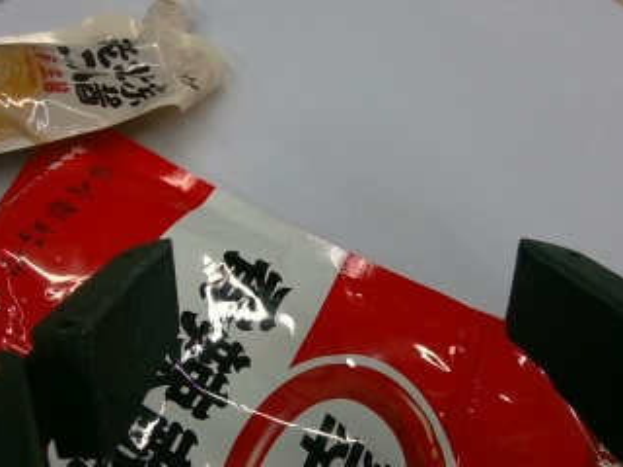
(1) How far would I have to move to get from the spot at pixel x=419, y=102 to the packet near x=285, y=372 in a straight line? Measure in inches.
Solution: The actual distance between the spot at pixel x=419, y=102 and the packet near x=285, y=372 is close to 6.2in.
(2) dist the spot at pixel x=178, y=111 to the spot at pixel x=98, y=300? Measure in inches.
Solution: The distance from the spot at pixel x=178, y=111 to the spot at pixel x=98, y=300 is 5.6in.
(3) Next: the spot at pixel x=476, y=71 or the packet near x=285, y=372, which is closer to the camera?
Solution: Between the spot at pixel x=476, y=71 and the packet near x=285, y=372, the one more in the foreground is the packet near x=285, y=372.
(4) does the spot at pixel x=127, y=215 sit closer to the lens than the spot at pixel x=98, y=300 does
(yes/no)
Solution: no
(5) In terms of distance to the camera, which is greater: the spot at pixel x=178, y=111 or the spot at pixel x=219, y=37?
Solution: Of the pair the spot at pixel x=178, y=111 and the spot at pixel x=219, y=37, the one farther out is the spot at pixel x=219, y=37.
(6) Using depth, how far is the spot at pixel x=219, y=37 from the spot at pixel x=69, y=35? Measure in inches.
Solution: Measured in 3D, the distance from the spot at pixel x=219, y=37 to the spot at pixel x=69, y=35 is 2.9in.
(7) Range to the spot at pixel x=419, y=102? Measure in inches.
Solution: The scene depth at the spot at pixel x=419, y=102 is 8.7in.
